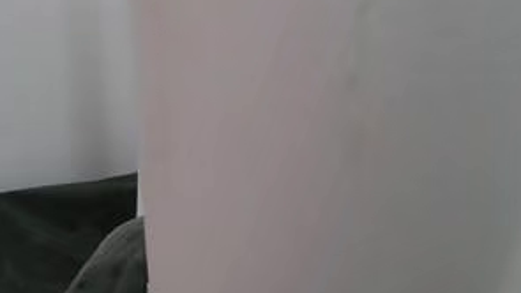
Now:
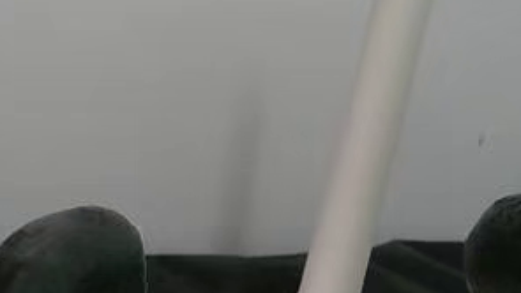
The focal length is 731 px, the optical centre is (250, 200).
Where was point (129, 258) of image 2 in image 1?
on the gripper
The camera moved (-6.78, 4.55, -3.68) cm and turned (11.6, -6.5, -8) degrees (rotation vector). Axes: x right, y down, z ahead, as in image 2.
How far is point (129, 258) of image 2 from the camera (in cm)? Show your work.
In image 1: it moves with the camera, so can't triangulate
Depth by eye ≈ 9.2 cm
